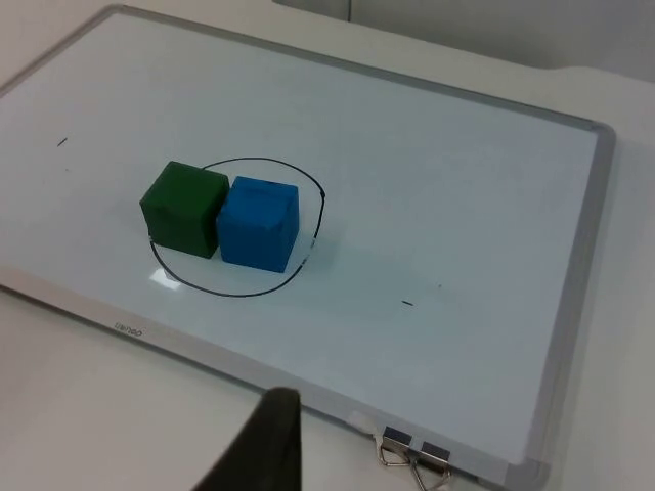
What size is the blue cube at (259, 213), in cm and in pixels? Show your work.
True size ≈ 6.7 cm
Endpoints: (250, 266), (266, 181)
Size in the image = √((266 - 250)² + (266 - 181)²) = 86 px
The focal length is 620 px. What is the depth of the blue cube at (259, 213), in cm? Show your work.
Depth = focal length · true size / size in the image = 620 · 6.7 / 86 = 48.3 cm
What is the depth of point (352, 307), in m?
0.470
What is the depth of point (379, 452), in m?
0.400
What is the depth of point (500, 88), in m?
0.670
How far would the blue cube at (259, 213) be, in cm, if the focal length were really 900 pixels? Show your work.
Depth = focal length · true size / size in the image = 900 · 6.7 / 86 = 70.1 cm
